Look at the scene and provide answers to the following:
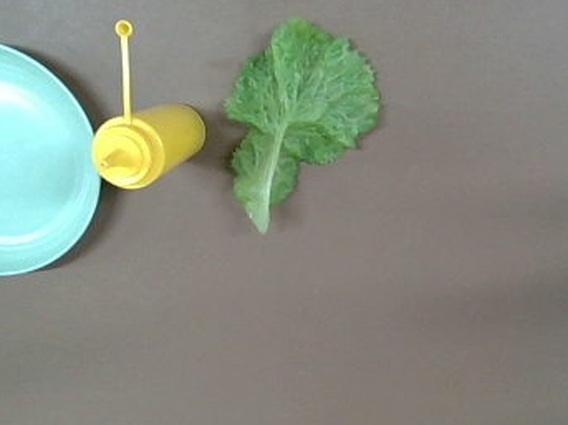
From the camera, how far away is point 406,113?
54.7 cm

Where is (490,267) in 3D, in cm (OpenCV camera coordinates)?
(18.8, 5.0, 56.8)

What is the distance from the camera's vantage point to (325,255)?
58.0cm

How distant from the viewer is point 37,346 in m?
0.624

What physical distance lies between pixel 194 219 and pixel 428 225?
0.209 meters

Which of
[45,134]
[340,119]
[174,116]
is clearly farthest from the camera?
[45,134]

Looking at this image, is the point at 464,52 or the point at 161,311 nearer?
the point at 464,52

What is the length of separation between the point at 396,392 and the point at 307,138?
0.259 metres

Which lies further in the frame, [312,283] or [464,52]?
[312,283]

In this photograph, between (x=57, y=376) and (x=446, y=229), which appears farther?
(x=57, y=376)

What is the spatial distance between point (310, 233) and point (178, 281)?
13.0 centimetres

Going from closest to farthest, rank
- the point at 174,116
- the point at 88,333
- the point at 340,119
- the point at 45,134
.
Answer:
the point at 174,116, the point at 340,119, the point at 45,134, the point at 88,333

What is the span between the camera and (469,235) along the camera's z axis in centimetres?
56.4

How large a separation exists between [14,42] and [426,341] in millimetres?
445

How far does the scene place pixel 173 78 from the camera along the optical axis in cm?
55.8

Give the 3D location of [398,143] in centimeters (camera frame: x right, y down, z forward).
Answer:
(9.9, -6.0, 55.3)

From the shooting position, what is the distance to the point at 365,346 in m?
0.596

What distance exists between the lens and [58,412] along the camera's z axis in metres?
0.639

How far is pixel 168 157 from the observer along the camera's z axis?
453mm

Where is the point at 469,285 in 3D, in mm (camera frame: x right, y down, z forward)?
(170, 67, 574)

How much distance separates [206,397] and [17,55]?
1.131 ft

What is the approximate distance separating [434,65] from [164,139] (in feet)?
0.778

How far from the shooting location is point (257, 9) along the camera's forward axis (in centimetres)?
54.0
